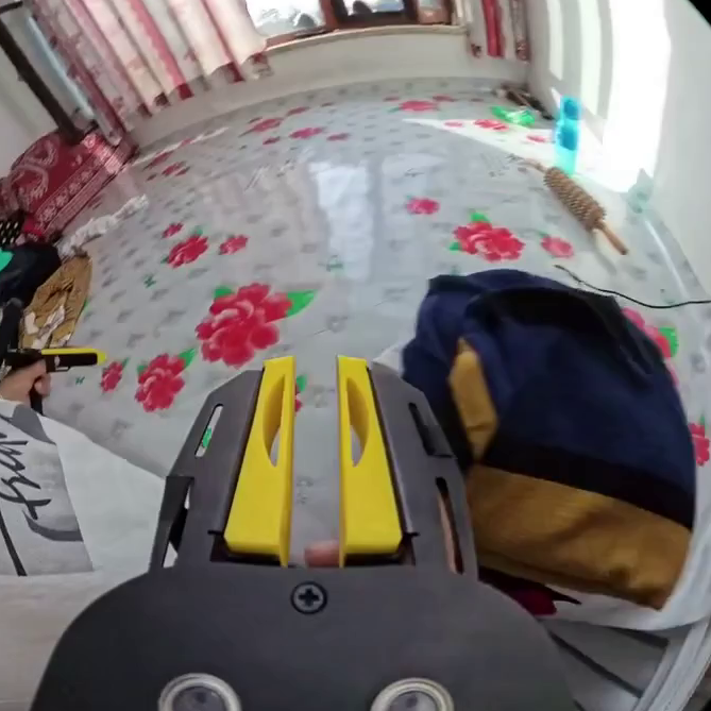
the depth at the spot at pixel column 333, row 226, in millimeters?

The camera is 656 millimeters from the spot at pixel column 333, row 226.

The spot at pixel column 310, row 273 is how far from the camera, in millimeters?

Roughly 582 millimeters from the viewpoint.

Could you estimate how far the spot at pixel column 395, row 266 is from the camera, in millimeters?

568 millimeters, roughly.

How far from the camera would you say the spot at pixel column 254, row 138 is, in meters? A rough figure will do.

About 1.11 meters.

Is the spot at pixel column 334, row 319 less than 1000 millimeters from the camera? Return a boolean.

True

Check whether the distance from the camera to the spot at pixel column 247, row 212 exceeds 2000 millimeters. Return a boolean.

False

